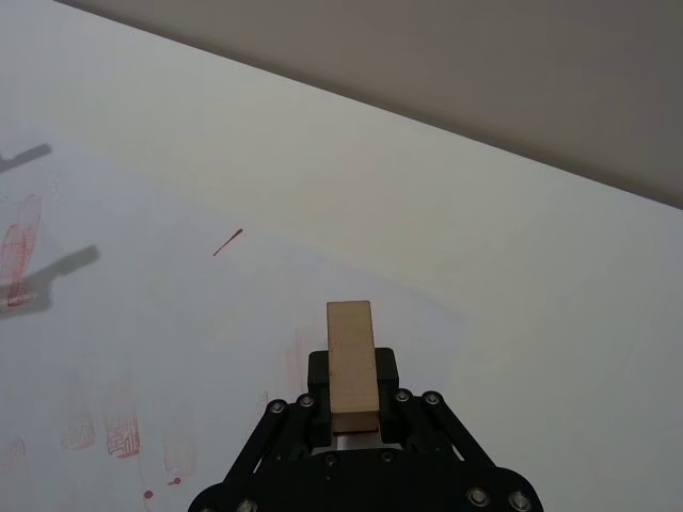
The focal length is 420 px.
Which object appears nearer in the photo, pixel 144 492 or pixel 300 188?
pixel 144 492

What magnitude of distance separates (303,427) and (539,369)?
0.105 metres

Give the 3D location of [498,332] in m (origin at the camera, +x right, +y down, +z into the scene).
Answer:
(0.070, 0.034, 0.186)

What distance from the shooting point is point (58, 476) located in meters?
0.171

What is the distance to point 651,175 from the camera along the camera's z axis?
22.6cm

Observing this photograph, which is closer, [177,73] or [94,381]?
[94,381]

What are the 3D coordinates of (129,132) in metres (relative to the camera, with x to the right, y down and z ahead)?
(-0.127, -0.074, 0.250)

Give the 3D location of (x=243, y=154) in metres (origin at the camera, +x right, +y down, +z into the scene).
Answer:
(-0.055, -0.058, 0.239)

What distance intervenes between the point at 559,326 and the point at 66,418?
0.220 metres

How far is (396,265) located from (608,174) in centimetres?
13.8

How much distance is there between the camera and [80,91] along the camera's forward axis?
0.267 metres

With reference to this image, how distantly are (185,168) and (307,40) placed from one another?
0.124m

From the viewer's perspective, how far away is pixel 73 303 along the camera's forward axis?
0.667ft

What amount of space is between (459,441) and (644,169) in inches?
7.58

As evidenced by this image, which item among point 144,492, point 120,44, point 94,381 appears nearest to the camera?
point 144,492

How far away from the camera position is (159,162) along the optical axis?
238mm

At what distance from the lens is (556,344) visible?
0.182 meters

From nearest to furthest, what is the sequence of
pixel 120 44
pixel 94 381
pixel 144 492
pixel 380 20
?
pixel 144 492 < pixel 94 381 < pixel 380 20 < pixel 120 44

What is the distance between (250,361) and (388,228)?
0.092m

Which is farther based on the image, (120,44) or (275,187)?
(120,44)

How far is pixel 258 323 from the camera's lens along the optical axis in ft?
0.635

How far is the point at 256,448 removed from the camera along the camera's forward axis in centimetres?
12.7

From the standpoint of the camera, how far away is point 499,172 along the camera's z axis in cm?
22.7
